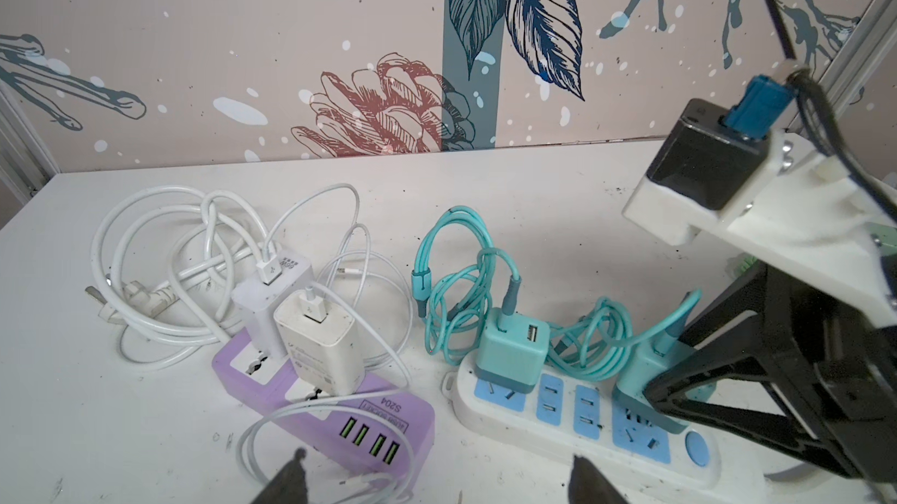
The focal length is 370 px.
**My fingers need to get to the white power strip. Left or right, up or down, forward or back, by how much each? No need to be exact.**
Right: 168mm, down: 118mm, forward: 73mm.

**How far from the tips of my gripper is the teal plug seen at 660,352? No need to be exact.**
167mm.

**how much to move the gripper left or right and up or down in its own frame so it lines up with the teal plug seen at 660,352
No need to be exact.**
Right: 126mm, down: 46mm.

